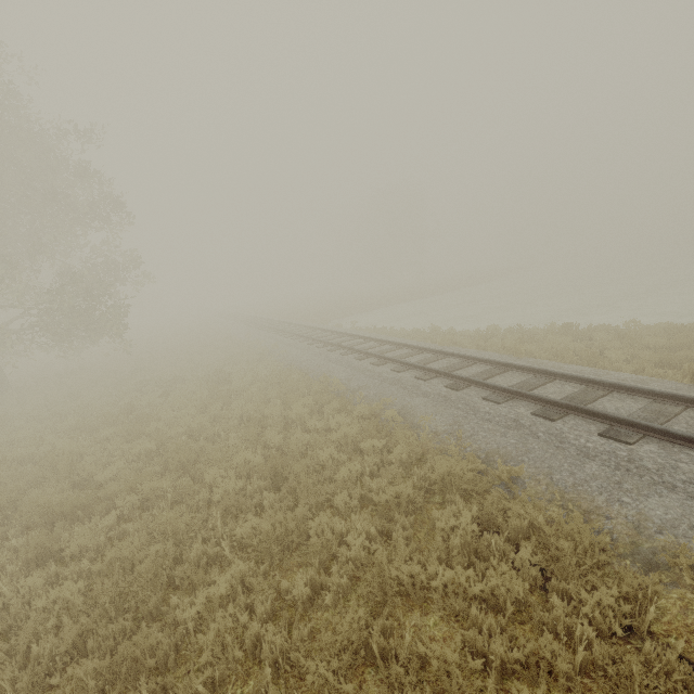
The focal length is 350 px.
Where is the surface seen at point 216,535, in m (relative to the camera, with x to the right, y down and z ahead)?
(-2.07, 2.98, 5.49)

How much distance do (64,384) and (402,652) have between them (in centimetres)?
2017

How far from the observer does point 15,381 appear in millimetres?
19344

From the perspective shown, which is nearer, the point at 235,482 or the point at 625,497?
the point at 625,497

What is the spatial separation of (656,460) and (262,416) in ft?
28.4

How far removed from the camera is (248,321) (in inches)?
1206

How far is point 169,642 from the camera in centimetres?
396

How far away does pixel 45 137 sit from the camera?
17188 mm

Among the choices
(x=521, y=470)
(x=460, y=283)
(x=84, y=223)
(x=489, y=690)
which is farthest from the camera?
(x=460, y=283)

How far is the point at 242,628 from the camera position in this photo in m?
4.22

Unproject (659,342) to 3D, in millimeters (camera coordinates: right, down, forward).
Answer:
(9664, -151, 10719)

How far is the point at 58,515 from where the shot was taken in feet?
20.8

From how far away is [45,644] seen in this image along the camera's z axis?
3986 millimetres

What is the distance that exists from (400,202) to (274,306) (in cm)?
2541

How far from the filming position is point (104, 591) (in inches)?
174

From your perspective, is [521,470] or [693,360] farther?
[693,360]

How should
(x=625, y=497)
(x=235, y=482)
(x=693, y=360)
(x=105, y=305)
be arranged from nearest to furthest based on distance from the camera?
(x=625, y=497) < (x=235, y=482) < (x=693, y=360) < (x=105, y=305)

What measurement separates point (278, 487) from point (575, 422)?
578cm

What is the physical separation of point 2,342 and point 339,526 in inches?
723

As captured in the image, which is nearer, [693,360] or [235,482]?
[235,482]
